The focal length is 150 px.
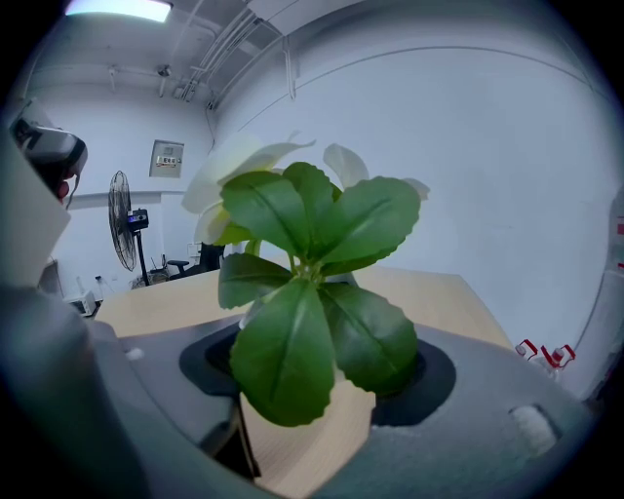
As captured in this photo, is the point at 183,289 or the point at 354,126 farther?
the point at 354,126

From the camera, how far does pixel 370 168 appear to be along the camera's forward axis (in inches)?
26.31

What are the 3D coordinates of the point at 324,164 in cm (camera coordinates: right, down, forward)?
(6.9, -48.5, 80.8)

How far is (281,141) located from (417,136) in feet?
3.026

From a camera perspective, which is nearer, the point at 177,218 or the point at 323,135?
the point at 323,135

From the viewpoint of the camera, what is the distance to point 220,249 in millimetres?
1337

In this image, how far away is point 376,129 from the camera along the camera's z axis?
1.992 feet

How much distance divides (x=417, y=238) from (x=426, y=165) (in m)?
0.337

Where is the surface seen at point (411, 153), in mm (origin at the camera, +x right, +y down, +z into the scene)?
(461, -429, 541)

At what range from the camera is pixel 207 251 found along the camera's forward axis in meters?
1.145

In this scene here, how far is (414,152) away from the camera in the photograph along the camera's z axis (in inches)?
20.95

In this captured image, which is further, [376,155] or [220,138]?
[220,138]

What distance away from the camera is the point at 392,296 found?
383 mm

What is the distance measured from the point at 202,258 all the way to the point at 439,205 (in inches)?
66.90

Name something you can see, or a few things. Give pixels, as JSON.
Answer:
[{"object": "leaves", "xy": [313, 284]}]

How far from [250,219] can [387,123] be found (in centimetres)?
88.1

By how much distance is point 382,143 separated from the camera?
0.609 m

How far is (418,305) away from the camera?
0.321 metres
